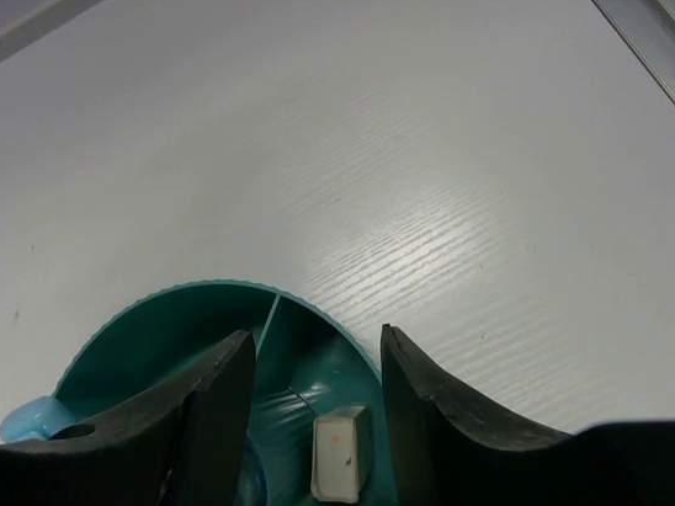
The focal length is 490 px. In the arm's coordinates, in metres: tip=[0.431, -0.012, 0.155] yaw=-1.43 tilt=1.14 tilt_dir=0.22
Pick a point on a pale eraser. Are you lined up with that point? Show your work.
Pale eraser: pixel (340, 453)
Spot straight below the gripper: (367, 367)
Gap right in the picture ≈ 0.000 m
Gap up in the picture ≈ -0.036 m
Picture right, in the arm's axes = (cos(yaw), sin(yaw)) = (cos(-1.43), sin(-1.43)) = (0.140, -0.990)
Picture up, in the arm's axes = (-sin(yaw), cos(yaw)) = (0.990, 0.140)
Move = gap right * picture right + gap up * picture up = 0.000 * (0.140, -0.990) + (-0.036) * (0.990, 0.140) = (-0.036, -0.005) m
Target = tip + move = (0.431, -0.012) + (-0.036, -0.005) = (0.395, -0.017) m
Length of the move = sqrt((-0.036)^2 + (-0.005)^2) = 0.036 m
Lined up (within 0.02 m)? 0.036 >= 0.02, so no
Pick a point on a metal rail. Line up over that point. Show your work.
Metal rail: pixel (658, 52)
Spot straight below the gripper: (367, 367)
Gap right in the picture ≈ 0.178 m
Gap up in the picture ≈ 0.178 m
Picture right, in the arm's axes = (cos(yaw), sin(yaw)) = (cos(-1.43), sin(-1.43)) = (0.140, -0.990)
Picture up, in the arm's axes = (-sin(yaw), cos(yaw)) = (0.990, 0.140)
Move = gap right * picture right + gap up * picture up = 0.178 * (0.140, -0.990) + 0.178 * (0.990, 0.140) = (0.201, -0.151) m
Target = tip + move = (0.431, -0.012) + (0.201, -0.151) = (0.632, -0.163) m
Length of the move = sqrt(0.201^2 + (-0.151)^2) = 0.251 m
Already lined up (within 0.02 m)? 0.251 >= 0.02, so no
